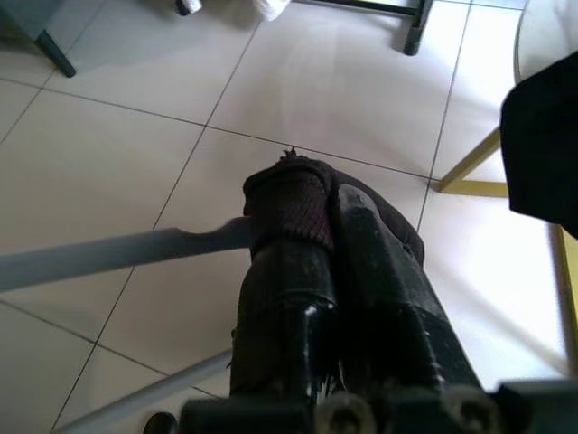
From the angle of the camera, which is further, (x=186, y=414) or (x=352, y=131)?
(x=352, y=131)

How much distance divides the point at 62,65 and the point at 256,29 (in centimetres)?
55.4

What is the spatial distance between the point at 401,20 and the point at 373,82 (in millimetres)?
230

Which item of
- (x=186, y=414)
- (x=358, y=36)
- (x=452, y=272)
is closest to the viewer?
(x=186, y=414)

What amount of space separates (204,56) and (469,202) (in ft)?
2.526

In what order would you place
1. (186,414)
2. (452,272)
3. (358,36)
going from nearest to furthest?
(186,414) < (452,272) < (358,36)

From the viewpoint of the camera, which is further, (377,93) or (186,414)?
(377,93)

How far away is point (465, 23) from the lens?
925 mm

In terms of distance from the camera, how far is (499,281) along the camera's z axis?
26.19 inches

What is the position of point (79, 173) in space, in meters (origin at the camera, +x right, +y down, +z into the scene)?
(-0.508, -0.100, 0.860)

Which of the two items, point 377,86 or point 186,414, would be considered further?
point 377,86

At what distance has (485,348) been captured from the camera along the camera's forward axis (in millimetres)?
623

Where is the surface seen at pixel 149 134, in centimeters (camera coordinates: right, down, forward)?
(-34.8, -20.0, 88.6)

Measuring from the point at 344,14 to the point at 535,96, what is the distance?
0.839 m

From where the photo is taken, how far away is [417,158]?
78.6cm

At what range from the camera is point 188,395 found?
2.195 feet

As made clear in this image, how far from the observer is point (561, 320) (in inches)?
24.81

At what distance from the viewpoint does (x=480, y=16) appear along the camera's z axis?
92.8cm

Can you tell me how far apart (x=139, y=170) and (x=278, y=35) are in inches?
20.67

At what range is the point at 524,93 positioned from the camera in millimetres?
291

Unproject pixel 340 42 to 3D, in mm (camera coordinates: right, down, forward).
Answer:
(139, -456, 942)

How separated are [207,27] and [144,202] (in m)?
0.560

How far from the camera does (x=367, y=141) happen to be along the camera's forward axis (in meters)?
0.818
